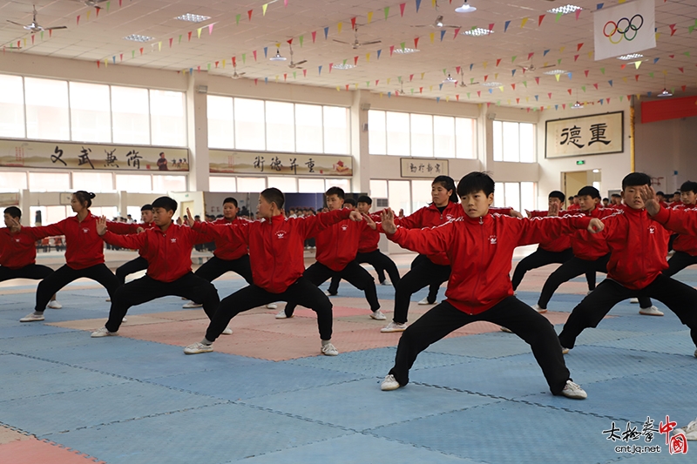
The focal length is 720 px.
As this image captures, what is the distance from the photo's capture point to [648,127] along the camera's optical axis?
90.1 feet

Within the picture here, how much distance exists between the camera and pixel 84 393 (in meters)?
4.98

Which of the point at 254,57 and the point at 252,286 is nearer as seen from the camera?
the point at 252,286

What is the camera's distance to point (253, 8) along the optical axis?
14.7m

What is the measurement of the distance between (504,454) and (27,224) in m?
16.5

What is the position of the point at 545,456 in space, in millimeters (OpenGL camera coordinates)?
(947, -1079, -3455)

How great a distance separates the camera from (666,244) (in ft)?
19.5

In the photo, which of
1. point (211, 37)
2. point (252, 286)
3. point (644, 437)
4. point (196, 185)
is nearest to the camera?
point (644, 437)

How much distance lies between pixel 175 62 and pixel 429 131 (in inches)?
435

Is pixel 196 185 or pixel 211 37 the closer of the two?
pixel 211 37

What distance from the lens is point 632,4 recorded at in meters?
11.5

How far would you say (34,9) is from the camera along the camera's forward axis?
46.3ft

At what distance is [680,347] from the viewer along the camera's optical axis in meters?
6.16

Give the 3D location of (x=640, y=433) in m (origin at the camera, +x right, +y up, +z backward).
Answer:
(1.50, -1.04, -3.71)

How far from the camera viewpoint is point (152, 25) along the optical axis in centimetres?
1581

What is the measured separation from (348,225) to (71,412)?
4.38 metres

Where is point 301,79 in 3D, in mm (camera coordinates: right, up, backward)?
(-1450, 4741, -22391)

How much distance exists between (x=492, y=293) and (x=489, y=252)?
0.89ft

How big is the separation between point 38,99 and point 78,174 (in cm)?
216

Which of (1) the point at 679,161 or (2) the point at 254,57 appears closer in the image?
(2) the point at 254,57

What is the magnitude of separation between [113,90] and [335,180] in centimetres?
812

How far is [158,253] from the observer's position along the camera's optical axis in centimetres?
726

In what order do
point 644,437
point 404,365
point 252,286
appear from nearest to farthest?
point 644,437
point 404,365
point 252,286
